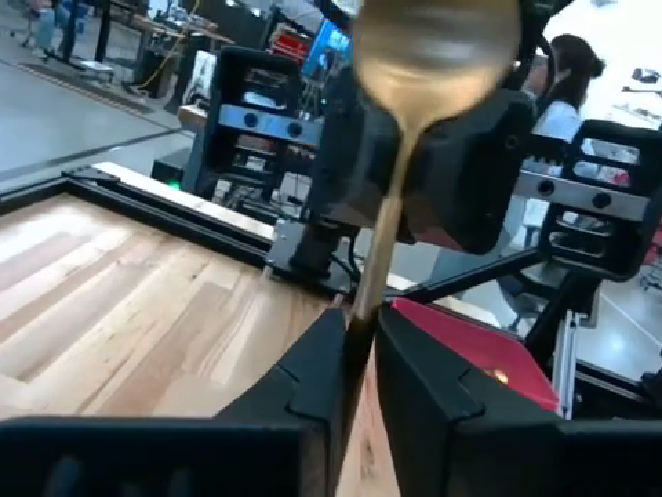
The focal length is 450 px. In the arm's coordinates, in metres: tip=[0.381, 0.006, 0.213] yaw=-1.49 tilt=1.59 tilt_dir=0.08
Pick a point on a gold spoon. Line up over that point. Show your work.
Gold spoon: at (435, 46)
Spot straight below the gripper: (364, 330)
Offset right in the image ≈ -0.008 m (measured in the arm's xy plane; from this camera angle, the point appears right of the landing spot)
Offset up in the image ≈ 0.018 m
Image right, in the arm's axes = (cos(yaw), sin(yaw)) = (cos(-1.49), sin(-1.49)) = (0.081, -0.997)
Image up, in the arm's axes = (-sin(yaw), cos(yaw)) = (0.997, 0.081)
Move = offset right * image right + offset up * image up = -0.008 * (0.081, -0.997) + 0.018 * (0.997, 0.081) = (0.017, 0.009) m
New position = tip + move = (0.381, 0.006) + (0.017, 0.009) = (0.398, 0.015) m
Distance to move = sqrt(0.017^2 + 0.009^2) = 0.019 m
Lined up already (within 0.02 m)? 0.019 < 0.02, so yes
